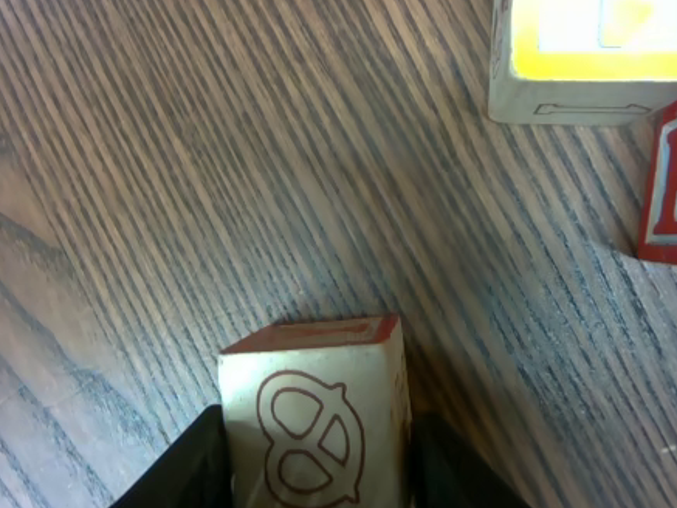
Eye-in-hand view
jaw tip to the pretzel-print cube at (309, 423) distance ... 0.01 m.
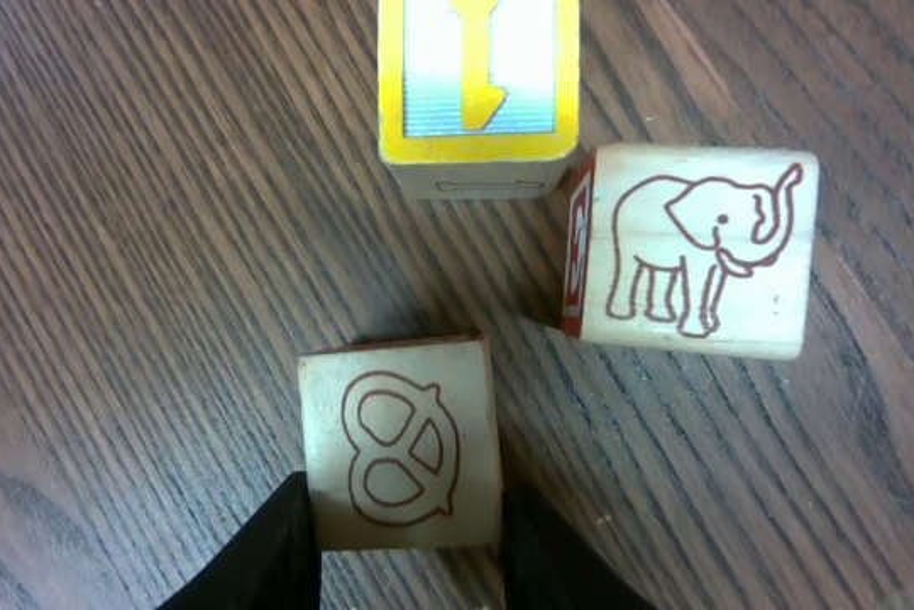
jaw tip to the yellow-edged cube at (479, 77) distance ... 0.07 m.
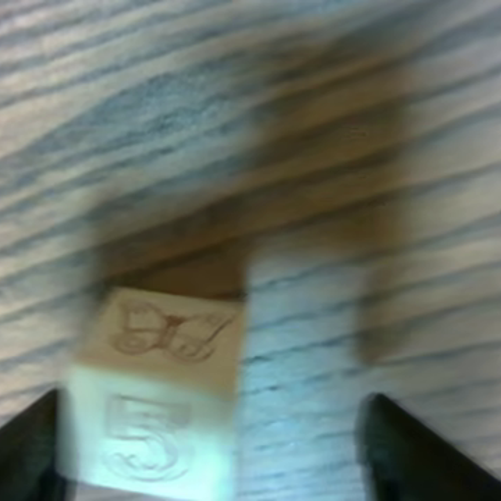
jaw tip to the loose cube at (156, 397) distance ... 0.02 m.
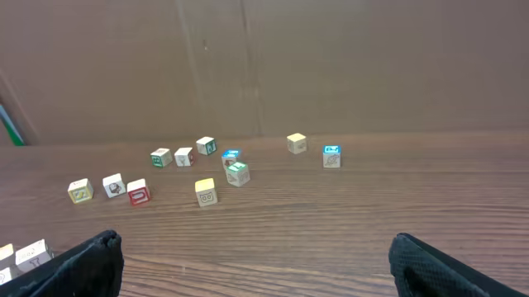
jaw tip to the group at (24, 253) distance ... 0.40 m.
